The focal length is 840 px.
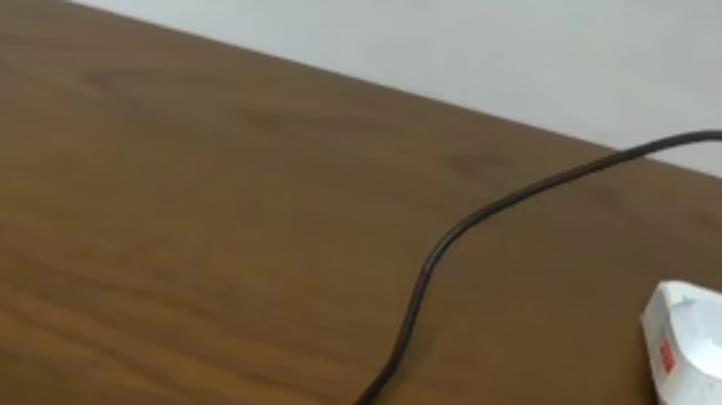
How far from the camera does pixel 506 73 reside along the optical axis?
0.595m

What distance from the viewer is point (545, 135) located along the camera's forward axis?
59.7 cm

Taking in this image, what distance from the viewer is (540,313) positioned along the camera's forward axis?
0.416m

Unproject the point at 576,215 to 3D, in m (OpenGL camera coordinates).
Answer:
(0.131, -0.008, -0.505)

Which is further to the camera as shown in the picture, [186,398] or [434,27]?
[434,27]

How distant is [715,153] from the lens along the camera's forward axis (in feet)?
1.958

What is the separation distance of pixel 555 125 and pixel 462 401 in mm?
308

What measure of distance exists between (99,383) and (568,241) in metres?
0.274

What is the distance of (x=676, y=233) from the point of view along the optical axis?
0.510 m

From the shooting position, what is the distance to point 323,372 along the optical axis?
35.2cm

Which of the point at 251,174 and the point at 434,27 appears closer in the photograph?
the point at 251,174

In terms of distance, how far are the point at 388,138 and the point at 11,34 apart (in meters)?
0.264

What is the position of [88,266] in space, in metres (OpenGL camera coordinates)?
(-0.122, -0.029, -0.382)

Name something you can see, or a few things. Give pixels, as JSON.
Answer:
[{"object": "black cable", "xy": [413, 313]}]

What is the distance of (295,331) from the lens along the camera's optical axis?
0.371m

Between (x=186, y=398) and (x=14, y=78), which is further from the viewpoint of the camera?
(x=14, y=78)

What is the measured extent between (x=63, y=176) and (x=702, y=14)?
41.5 centimetres

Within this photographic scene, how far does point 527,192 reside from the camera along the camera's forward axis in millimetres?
511
